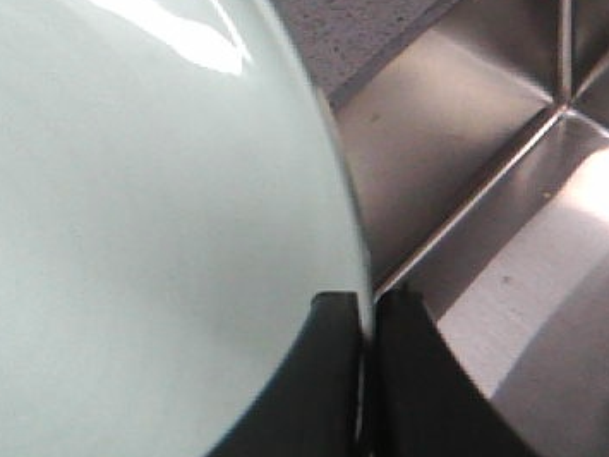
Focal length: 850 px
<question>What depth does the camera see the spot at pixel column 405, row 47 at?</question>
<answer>Somewhere near 451 millimetres.</answer>
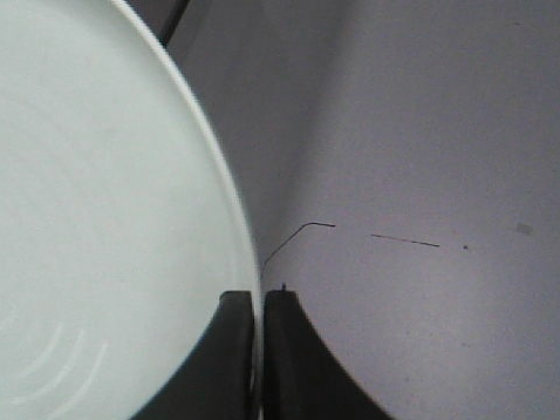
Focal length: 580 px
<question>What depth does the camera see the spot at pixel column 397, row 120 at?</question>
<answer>Somewhere near 1465 millimetres.</answer>
